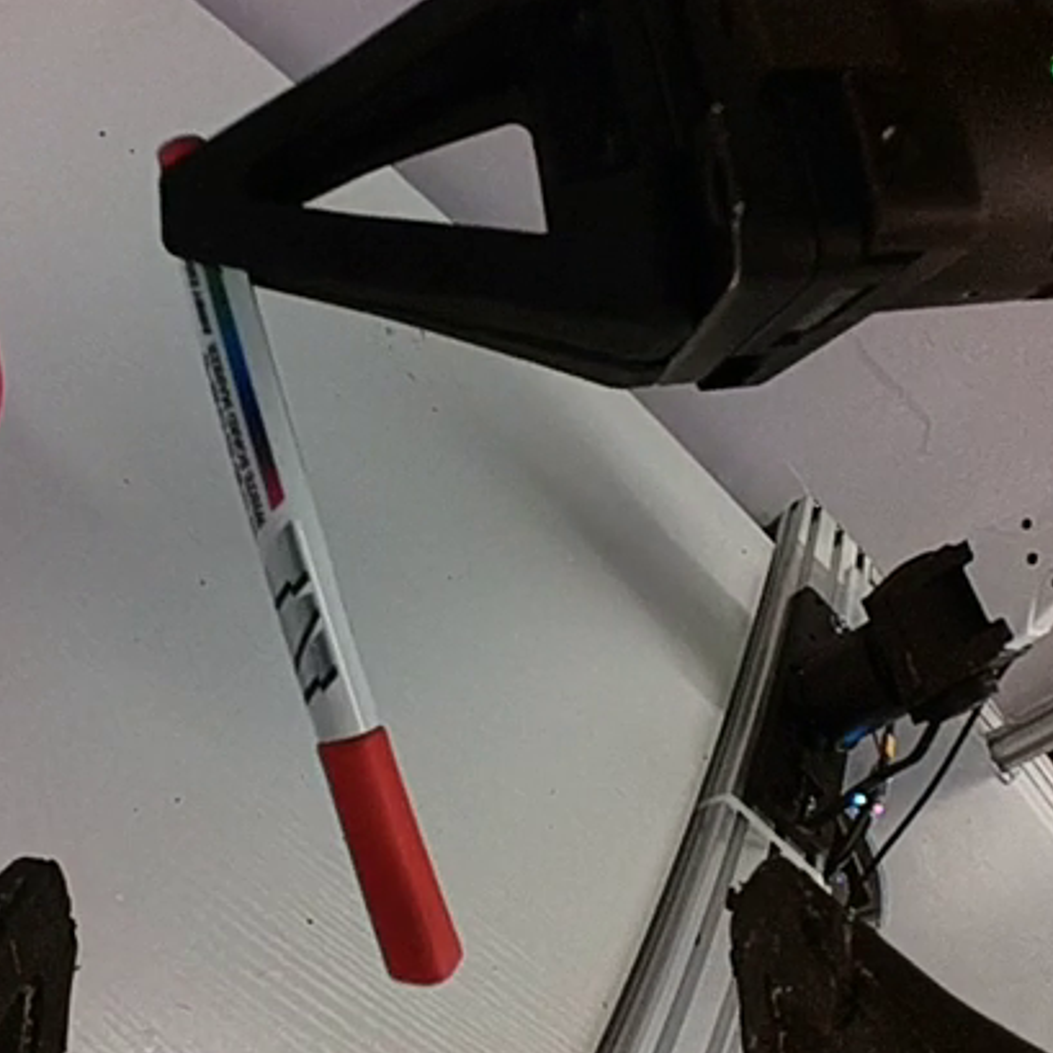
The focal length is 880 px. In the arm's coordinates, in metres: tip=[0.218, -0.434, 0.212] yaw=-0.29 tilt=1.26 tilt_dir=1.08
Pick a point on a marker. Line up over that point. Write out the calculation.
Marker: at (413, 922)
Spot straight below the gripper: (59, 1013)
Gap right in the picture ≈ 0.015 m
Gap up in the picture ≈ 0.005 m
Picture right, in the arm's axes = (cos(yaw), sin(yaw)) = (cos(-0.29), sin(-0.29)) = (0.958, -0.286)
Picture up, in the arm's axes = (-sin(yaw), cos(yaw)) = (0.286, 0.958)
Move = gap right * picture right + gap up * picture up = 0.015 * (0.958, -0.286) + 0.005 * (0.286, 0.958) = (0.016, 0.001) m
Goal = tip + move = (0.218, -0.434) + (0.016, 0.001) = (0.234, -0.433) m
Distance to move = sqrt(0.016^2 + 0.001^2) = 0.016 m
Lined up to begin with (within 0.02 m)? 0.016 < 0.02, so yes
